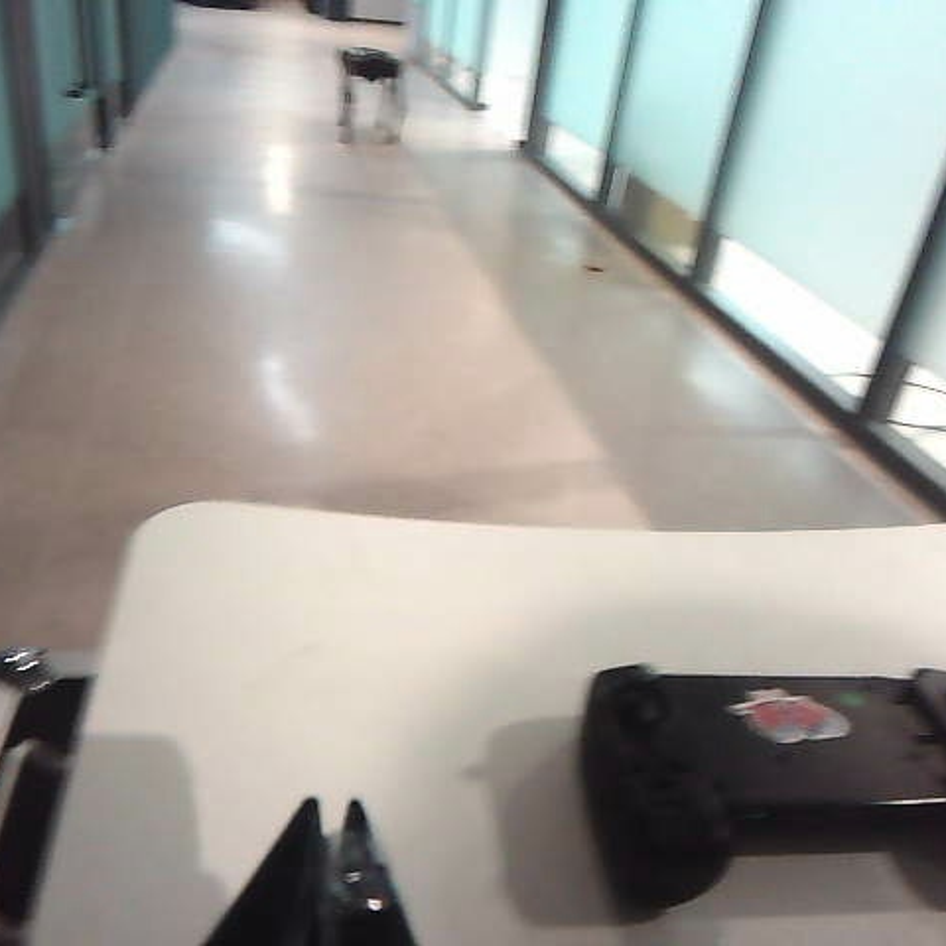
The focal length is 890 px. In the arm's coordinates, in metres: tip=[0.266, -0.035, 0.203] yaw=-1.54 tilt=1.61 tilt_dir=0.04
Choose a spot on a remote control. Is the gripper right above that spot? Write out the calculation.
Remote control: at (793, 757)
Spot straight below the gripper: below the picture
Gap right in the picture ≈ 0.184 m
Gap up in the picture ≈ 0.236 m
Picture right, in the arm's axes = (cos(yaw), sin(yaw)) = (cos(-1.54), sin(-1.54)) = (0.031, -1.000)
Picture up, in the arm's axes = (-sin(yaw), cos(yaw)) = (1.000, 0.031)
Move = gap right × picture right + gap up × picture up = 0.184 × (0.031, -1.000) + 0.236 × (1.000, 0.031) = (0.242, -0.177) m
Goal = tip + move = (0.266, -0.035) + (0.242, -0.177) = (0.508, -0.212) m
Distance to move = √(0.242² + (-0.177)²) = 0.300 m
Lined up (within 0.02 m)? 0.300 ≥ 0.02, so no
